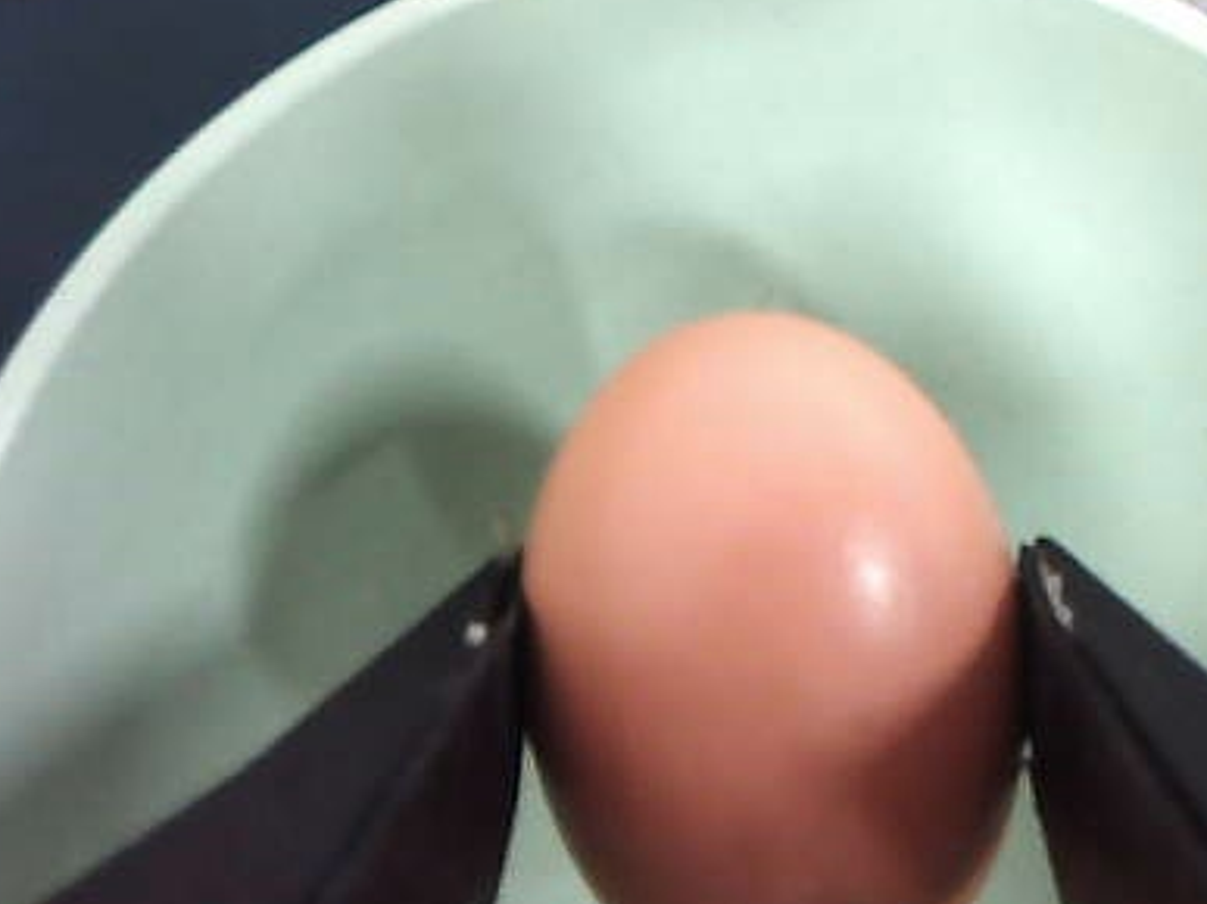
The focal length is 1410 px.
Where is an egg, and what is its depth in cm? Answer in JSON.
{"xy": [771, 706], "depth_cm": 10.5}
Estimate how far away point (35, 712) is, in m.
0.108
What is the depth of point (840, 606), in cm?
10.8
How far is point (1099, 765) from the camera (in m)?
0.099
